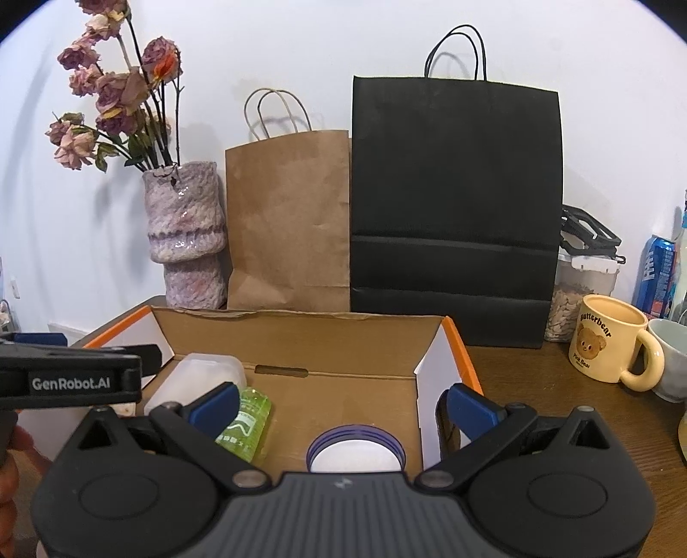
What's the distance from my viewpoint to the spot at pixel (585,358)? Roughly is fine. 292 mm.
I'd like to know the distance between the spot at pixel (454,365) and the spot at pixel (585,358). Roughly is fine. 211 mm.
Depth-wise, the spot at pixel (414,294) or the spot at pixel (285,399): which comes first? The spot at pixel (285,399).
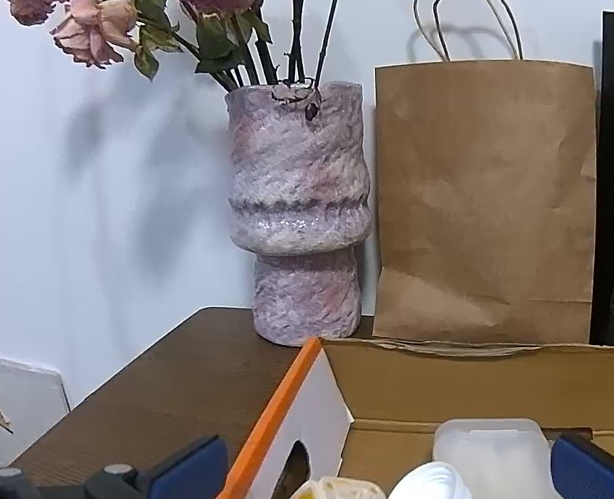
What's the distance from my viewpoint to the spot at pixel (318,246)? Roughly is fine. 439 mm.
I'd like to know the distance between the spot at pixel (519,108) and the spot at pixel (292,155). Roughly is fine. 203 mm.
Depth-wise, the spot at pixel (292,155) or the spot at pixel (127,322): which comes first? The spot at pixel (292,155).
